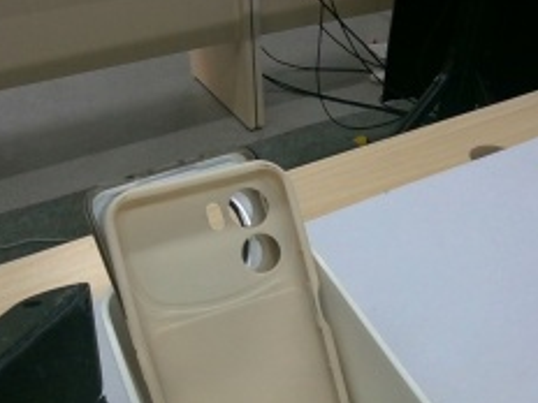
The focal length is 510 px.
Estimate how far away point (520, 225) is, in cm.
39.8
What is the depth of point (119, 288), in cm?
20.4
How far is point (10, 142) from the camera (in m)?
1.833
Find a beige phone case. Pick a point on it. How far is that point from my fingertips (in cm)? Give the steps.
Where the fingertips would meet: at (332, 300), depth ≈ 11.4 cm
Beige phone case: at (205, 248), depth ≈ 22.1 cm
Ahead = object depth - fingertip depth = 22.1 - 11.4 = 10.7 cm
Right of the fingertips ≈ -4.6 cm
Down from the fingertips ≈ -1.5 cm
Straight-line distance = sqrt(ahead^2 + right^2 + down^2) = sqrt(10.7^2 + (-4.6)^2 + (-1.5)^2) = 11.7 cm
